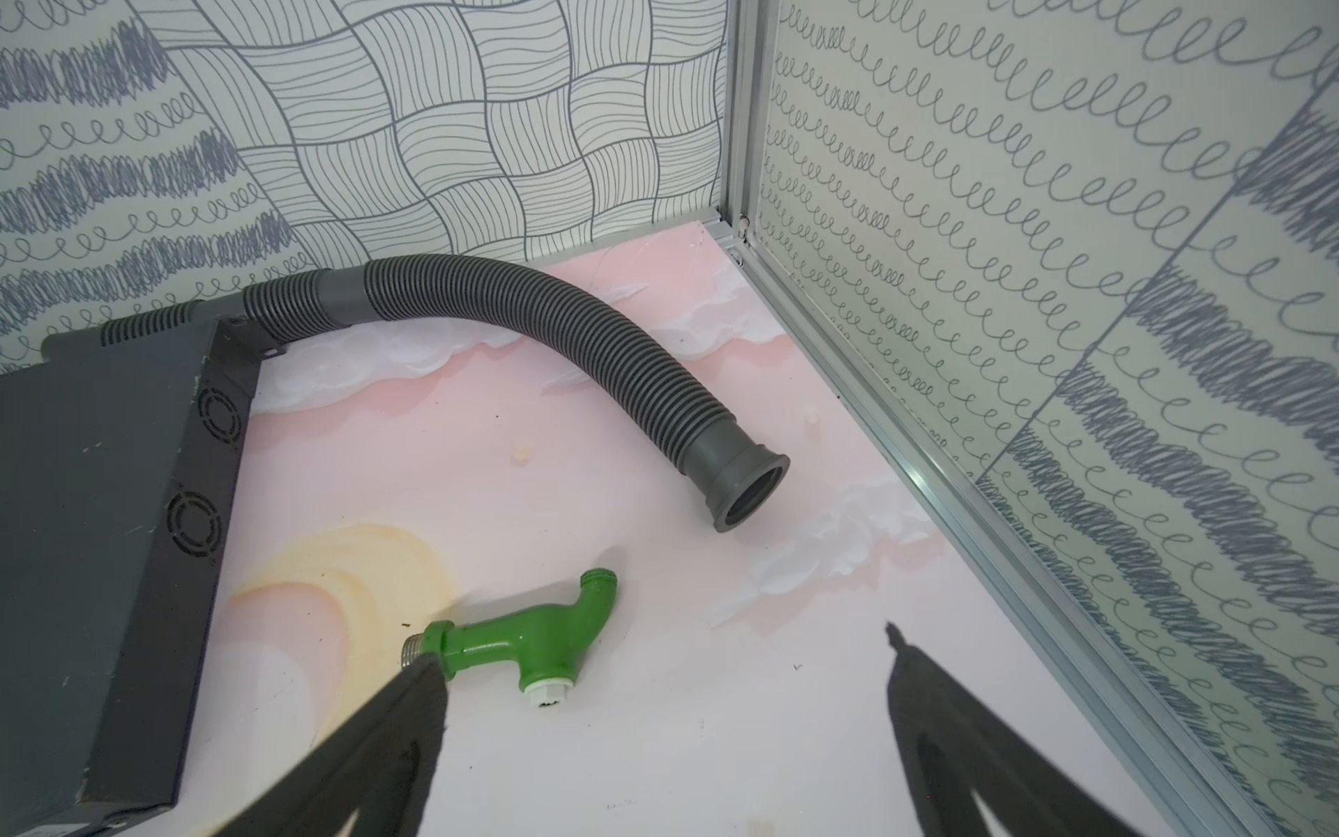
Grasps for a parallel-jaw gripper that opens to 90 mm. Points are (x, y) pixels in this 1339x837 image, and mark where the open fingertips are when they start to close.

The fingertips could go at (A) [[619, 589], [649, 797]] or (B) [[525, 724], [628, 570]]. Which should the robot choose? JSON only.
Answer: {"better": "B", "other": "finger_hits_object"}

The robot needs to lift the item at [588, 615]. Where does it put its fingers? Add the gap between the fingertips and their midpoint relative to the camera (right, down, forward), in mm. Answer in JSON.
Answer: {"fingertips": [[517, 600], [535, 743]], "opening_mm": 65, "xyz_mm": [-70, 121, 239]}

